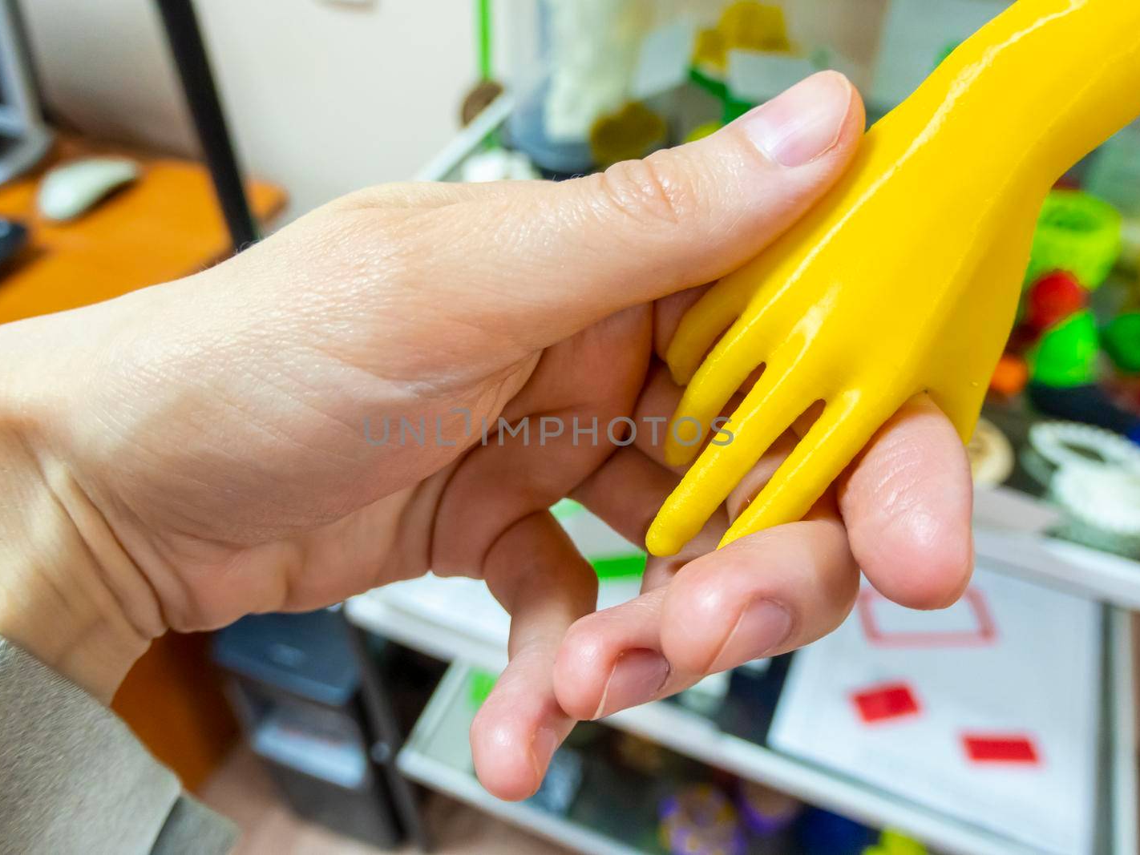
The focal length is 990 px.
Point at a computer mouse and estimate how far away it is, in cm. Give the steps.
Location: (82, 185)
Opposite edges: (38, 204), (135, 162)
Apparent span = sqrt((135 - 38)^2 + (204 - 162)^2) = 106 px
Actual span ≈ 8.9 cm
Depth = focal length * actual span / apparent span = 990 * 8.9 / 106 = 83.1 cm
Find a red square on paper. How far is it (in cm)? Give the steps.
Location: (1000, 749)
Opposite edges: (964, 745), (1039, 752)
Apparent span = sqrt((1039 - 964)^2 + (752 - 745)^2) = 75 px
Actual span ≈ 4.5 cm
Depth = focal length * actual span / apparent span = 990 * 4.5 / 75 = 59.4 cm
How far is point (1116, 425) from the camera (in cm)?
56.5
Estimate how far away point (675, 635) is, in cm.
32.0
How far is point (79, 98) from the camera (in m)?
0.95
